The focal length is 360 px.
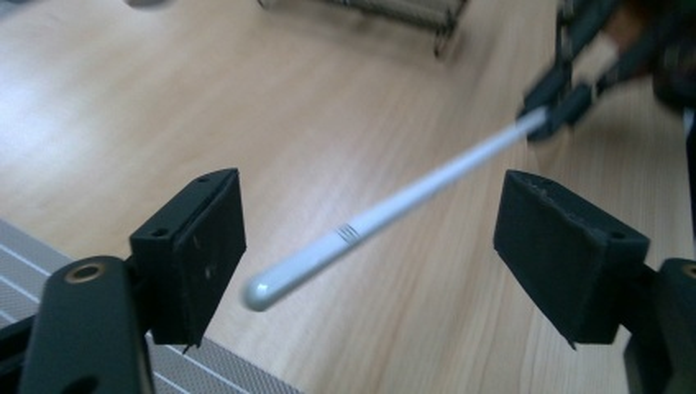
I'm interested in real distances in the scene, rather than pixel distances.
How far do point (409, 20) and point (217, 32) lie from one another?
0.599 feet

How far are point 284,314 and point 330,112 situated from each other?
162mm

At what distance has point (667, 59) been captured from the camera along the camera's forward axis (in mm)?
169

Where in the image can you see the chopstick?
(345, 237)

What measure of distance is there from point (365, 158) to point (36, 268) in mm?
211

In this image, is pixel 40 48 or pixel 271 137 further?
pixel 40 48

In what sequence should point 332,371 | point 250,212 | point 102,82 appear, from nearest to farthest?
point 332,371
point 250,212
point 102,82

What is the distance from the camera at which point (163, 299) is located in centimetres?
7.2

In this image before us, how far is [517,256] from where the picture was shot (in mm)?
96

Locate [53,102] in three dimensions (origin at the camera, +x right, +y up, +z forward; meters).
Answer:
(-0.230, 0.074, 0.277)

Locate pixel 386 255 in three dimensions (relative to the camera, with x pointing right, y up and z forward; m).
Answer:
(0.025, -0.036, 0.217)

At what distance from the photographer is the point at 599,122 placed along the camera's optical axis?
0.972ft

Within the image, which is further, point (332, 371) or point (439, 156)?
point (439, 156)

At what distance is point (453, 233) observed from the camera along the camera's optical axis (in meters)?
0.228

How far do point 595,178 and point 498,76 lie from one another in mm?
124

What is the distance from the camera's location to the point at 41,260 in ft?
0.667

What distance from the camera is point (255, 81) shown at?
302mm

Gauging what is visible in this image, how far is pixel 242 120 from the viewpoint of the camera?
276 mm
